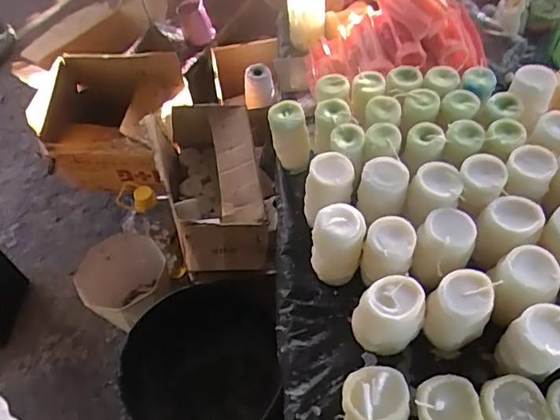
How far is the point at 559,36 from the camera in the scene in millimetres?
962

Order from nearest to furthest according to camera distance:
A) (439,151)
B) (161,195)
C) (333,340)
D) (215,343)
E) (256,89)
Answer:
(333,340), (439,151), (215,343), (161,195), (256,89)

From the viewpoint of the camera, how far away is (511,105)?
0.765 metres

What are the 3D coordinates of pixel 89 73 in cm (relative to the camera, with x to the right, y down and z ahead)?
(-50.8, -36.4, 140.3)

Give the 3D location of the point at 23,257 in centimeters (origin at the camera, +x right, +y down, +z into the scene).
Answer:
(-74.1, 13.7, 152.0)

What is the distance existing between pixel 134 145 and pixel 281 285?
2.343 feet

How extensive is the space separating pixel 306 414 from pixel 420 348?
165 mm

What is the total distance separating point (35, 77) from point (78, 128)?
18.5 cm

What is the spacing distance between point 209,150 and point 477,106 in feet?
2.241

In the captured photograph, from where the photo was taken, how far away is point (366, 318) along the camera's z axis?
0.592 meters

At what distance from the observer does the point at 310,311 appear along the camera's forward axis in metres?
0.694

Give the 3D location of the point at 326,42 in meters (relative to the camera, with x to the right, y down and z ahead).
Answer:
(0.090, -0.321, 1.009)

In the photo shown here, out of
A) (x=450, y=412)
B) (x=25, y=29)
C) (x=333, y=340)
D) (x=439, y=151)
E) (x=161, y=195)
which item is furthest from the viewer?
(x=25, y=29)

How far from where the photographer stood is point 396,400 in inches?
21.71

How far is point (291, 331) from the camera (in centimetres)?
67.6

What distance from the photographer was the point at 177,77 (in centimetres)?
140.4

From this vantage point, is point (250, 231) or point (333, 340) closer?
point (333, 340)

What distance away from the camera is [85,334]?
4.480ft

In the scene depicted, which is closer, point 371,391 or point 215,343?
point 371,391

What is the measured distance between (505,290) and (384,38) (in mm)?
520

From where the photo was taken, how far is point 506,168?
2.279 ft

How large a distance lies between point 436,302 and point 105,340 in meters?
1.006

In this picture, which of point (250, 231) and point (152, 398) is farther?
point (152, 398)
